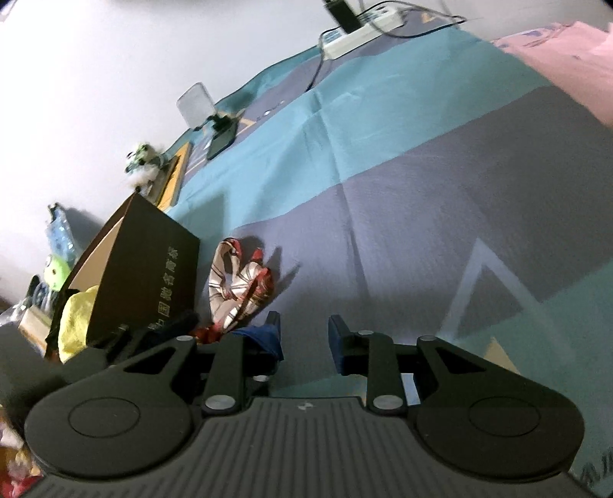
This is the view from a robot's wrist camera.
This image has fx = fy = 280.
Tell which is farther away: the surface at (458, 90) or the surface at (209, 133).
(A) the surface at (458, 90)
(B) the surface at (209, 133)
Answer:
(B) the surface at (209, 133)
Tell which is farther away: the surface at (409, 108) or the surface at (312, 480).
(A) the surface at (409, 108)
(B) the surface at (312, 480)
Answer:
(A) the surface at (409, 108)
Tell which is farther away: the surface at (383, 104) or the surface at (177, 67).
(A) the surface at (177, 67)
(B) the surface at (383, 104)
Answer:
(A) the surface at (177, 67)
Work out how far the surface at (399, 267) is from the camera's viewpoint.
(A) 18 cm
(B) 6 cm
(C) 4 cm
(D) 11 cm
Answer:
(A) 18 cm
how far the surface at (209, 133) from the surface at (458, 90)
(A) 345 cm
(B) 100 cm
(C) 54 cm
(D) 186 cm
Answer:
(C) 54 cm
